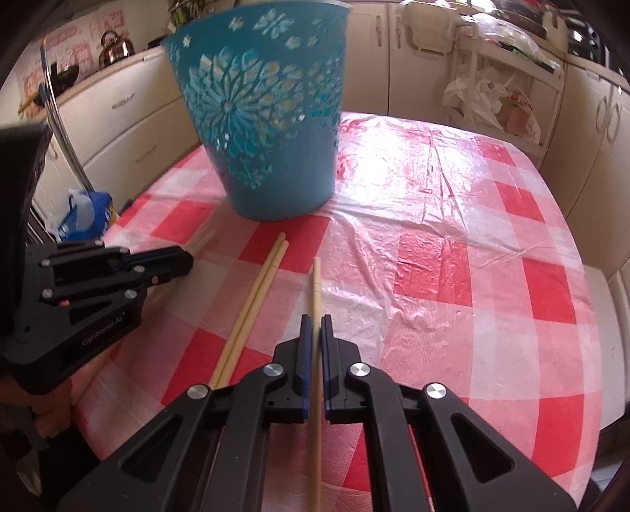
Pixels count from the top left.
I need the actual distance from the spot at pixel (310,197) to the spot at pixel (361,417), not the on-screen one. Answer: ~0.157 m
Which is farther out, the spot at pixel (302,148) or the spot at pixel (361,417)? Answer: the spot at pixel (302,148)
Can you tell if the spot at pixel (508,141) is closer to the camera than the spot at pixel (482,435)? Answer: nope
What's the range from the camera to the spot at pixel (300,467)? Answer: ~0.086 m
